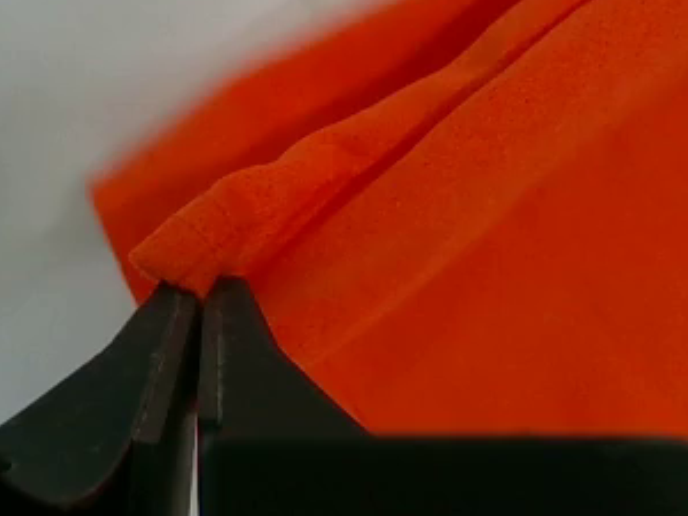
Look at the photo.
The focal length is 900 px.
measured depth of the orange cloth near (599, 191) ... 7.7 inches
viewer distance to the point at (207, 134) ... 7.4 inches
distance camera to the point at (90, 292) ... 8.0 inches
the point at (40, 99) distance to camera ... 7.3 inches
